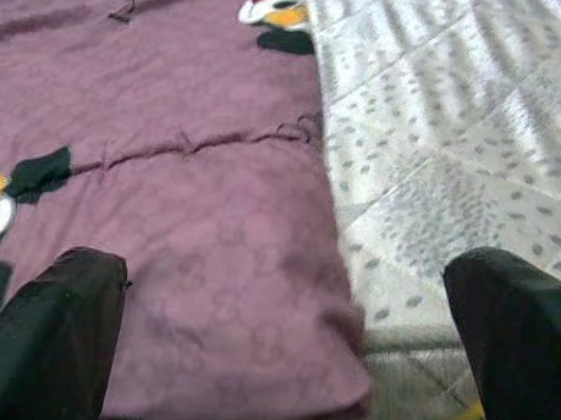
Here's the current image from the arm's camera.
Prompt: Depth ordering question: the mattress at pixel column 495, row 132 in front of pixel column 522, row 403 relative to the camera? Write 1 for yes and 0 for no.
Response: 0

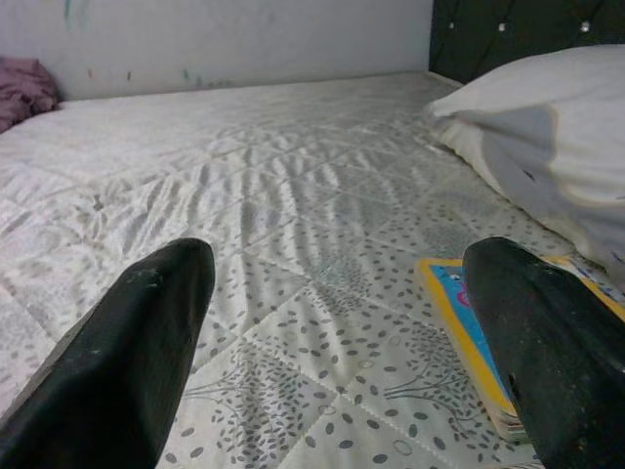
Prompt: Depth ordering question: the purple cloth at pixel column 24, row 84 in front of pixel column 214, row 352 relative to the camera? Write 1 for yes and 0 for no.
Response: 0

